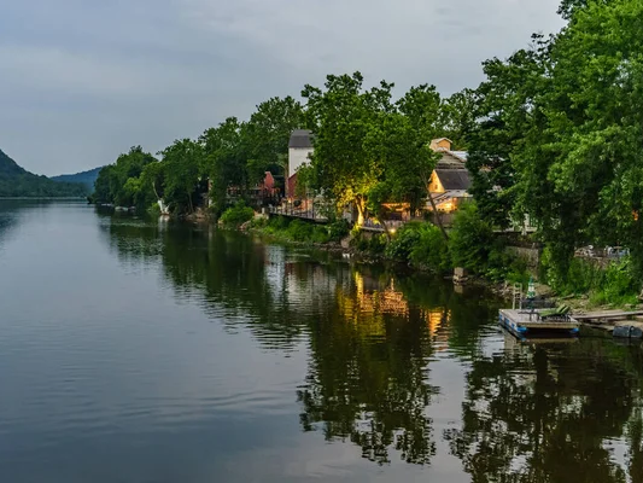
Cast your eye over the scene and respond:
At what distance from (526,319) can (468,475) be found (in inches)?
681

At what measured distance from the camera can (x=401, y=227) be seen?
6947 centimetres

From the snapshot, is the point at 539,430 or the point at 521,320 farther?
the point at 521,320

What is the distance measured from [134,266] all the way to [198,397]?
4031 centimetres

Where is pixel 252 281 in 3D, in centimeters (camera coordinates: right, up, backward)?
(-529, -311, -5388)

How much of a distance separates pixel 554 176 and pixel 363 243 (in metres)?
48.1

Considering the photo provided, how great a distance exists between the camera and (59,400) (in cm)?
2457

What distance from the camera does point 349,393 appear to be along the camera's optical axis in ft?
84.1

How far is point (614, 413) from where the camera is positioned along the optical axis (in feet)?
77.3

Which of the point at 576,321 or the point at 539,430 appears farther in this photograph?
the point at 576,321

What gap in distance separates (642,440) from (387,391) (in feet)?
28.2

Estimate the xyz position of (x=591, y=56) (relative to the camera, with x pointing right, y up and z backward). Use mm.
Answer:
(11230, 7696, -29174)

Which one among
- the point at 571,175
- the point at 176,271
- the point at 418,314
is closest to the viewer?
the point at 571,175

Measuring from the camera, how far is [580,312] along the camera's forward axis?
38.5m

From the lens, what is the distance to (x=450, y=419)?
904 inches

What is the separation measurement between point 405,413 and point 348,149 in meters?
53.9

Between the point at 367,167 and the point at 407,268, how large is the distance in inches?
592

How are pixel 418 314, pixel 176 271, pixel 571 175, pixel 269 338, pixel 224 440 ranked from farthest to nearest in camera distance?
pixel 176 271 → pixel 418 314 → pixel 269 338 → pixel 571 175 → pixel 224 440

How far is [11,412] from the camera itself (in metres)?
23.3

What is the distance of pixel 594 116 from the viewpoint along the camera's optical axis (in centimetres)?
2833

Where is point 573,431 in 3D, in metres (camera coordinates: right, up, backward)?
(7.86, -5.92, -21.88)

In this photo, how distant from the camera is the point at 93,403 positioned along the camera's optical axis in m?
24.2

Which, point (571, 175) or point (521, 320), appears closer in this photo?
point (571, 175)
